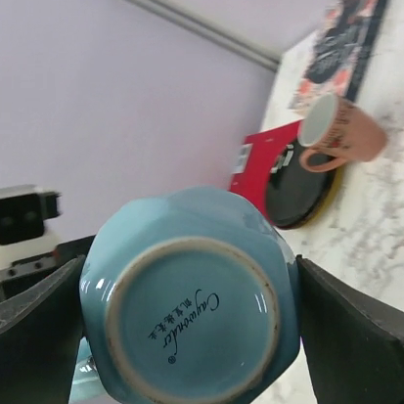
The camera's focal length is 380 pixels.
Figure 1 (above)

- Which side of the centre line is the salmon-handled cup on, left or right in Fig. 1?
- Right
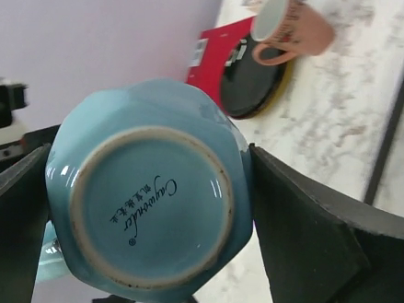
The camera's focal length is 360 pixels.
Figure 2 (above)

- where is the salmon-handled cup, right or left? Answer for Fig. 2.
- Right
